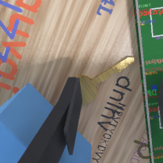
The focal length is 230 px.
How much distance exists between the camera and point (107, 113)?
178 mm

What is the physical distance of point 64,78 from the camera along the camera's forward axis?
17.2 cm

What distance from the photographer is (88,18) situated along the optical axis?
0.158 metres

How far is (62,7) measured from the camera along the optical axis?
157 millimetres

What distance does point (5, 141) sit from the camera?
0.126 metres
